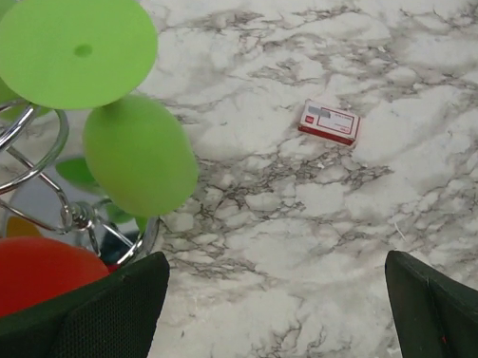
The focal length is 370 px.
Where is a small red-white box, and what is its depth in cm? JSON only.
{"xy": [324, 122], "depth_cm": 44.9}
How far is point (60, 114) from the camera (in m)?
0.258
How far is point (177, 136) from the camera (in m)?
0.282
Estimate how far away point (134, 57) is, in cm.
18.4
